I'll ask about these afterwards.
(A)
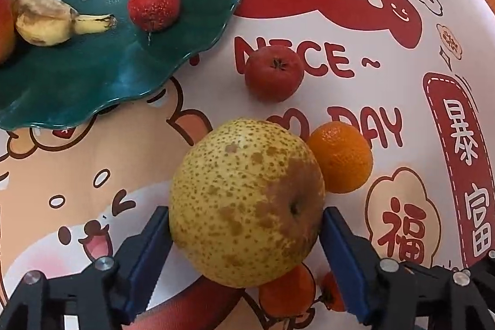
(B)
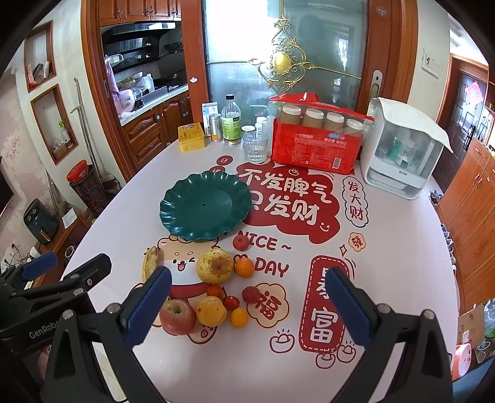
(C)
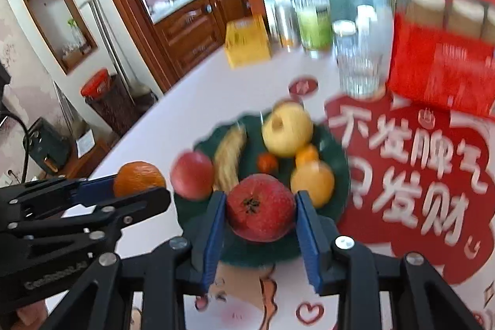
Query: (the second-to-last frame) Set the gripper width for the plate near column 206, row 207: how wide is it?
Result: Close to 9.6 inches.
